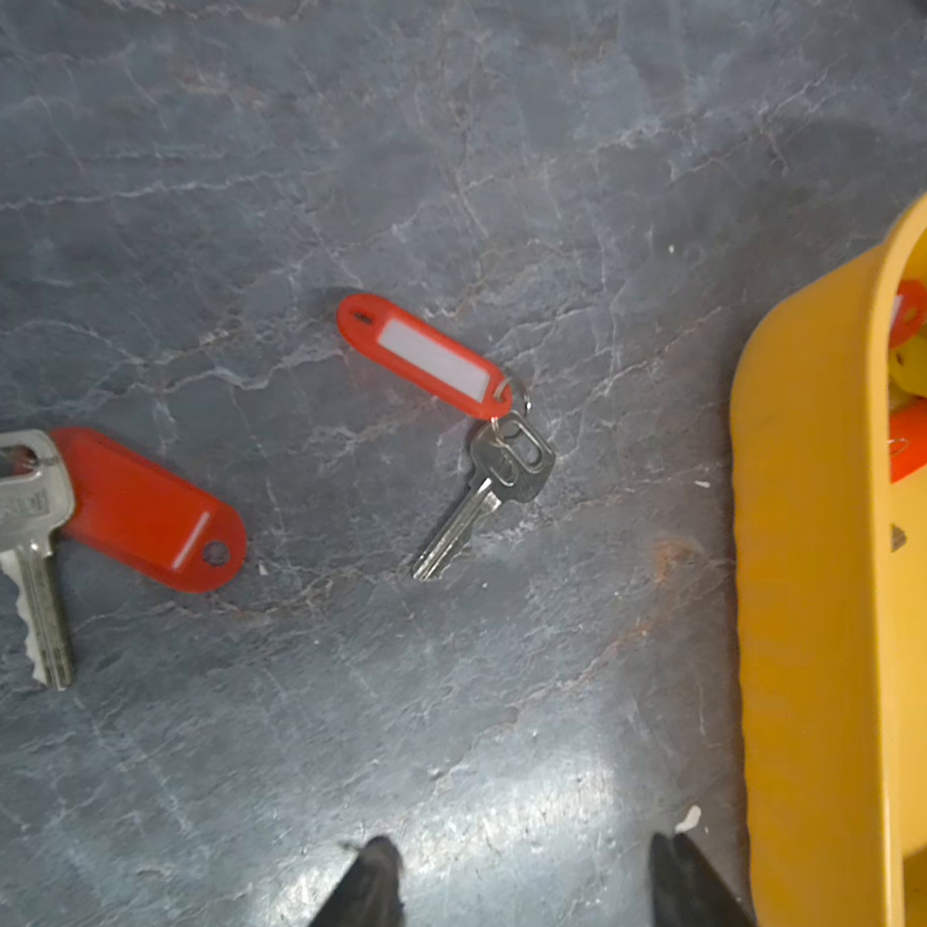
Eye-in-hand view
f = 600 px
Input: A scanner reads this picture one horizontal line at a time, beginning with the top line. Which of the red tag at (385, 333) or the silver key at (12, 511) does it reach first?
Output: the red tag
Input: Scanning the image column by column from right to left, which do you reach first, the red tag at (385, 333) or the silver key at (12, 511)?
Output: the red tag
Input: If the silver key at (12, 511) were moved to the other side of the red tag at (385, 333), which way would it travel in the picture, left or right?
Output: right
